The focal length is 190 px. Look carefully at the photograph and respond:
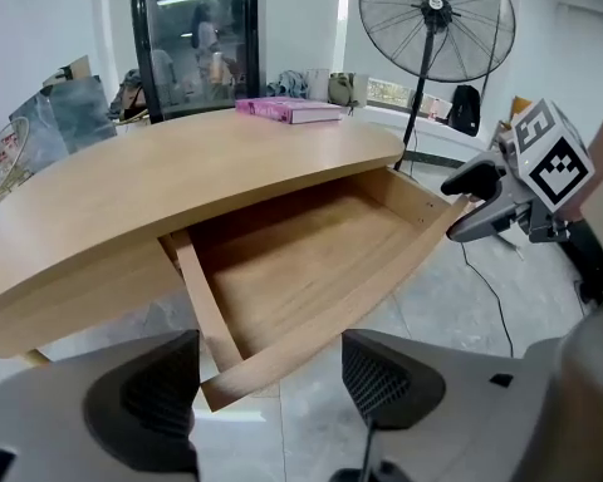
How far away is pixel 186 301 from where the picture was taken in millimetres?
514

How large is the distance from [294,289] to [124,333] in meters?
0.596

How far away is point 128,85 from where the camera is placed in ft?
2.130

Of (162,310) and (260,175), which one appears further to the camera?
(162,310)

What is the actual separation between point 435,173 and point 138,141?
2028mm

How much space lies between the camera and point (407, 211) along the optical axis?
0.314m

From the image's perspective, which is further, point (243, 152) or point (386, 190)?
point (386, 190)

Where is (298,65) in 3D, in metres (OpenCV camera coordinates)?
(0.016, -1.320, 1.130)

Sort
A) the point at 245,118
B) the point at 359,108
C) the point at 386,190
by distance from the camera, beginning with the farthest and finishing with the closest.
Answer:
the point at 359,108 > the point at 245,118 > the point at 386,190

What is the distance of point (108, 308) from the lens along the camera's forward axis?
0.160 metres

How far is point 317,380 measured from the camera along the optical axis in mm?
420

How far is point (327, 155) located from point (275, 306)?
0.189 meters

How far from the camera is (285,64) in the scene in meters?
1.109

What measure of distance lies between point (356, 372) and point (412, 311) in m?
0.635

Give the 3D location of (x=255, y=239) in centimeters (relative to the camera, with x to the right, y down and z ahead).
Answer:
(-6.3, -0.3, 25.6)

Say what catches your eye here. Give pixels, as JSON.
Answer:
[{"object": "black glass-door cabinet", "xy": [196, 25]}, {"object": "standing fan", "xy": [436, 11]}]

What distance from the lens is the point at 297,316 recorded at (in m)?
0.194

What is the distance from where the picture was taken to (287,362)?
9.7cm
